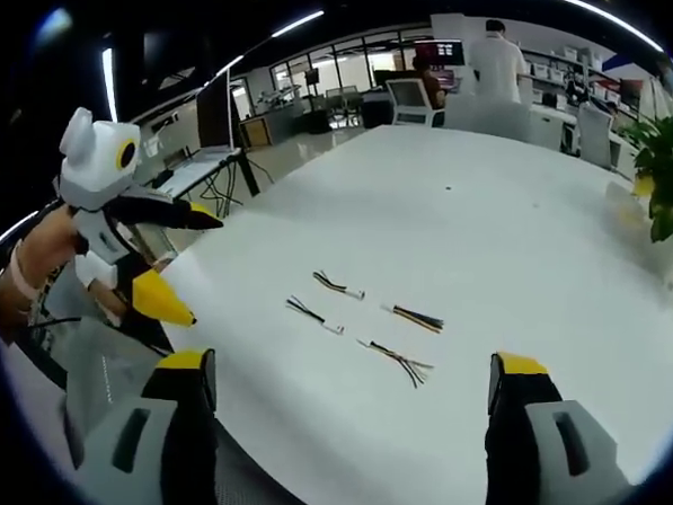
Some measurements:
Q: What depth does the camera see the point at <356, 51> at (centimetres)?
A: 403.7 cm.
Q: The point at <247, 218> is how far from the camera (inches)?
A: 22.7 in.
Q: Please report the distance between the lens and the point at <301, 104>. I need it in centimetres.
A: 444.9 cm.
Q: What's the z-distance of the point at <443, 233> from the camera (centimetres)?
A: 37.9 cm.
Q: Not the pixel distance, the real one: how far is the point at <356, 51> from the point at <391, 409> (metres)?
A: 6.184 m.
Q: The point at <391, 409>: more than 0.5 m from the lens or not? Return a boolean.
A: False
